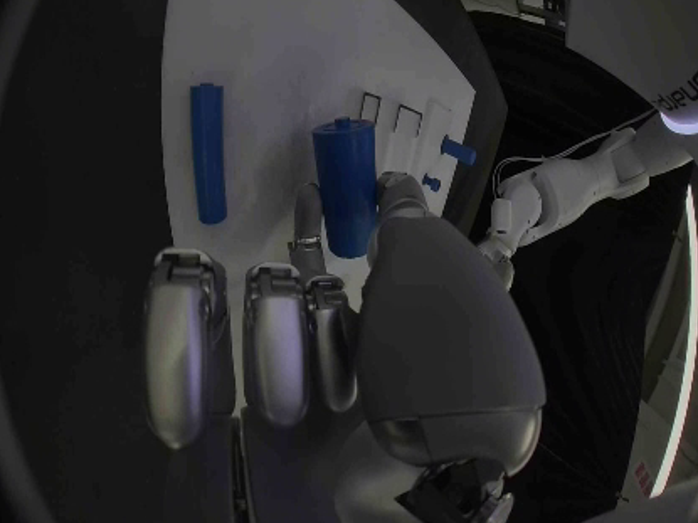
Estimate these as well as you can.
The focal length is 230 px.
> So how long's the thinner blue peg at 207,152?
5.0 centimeters
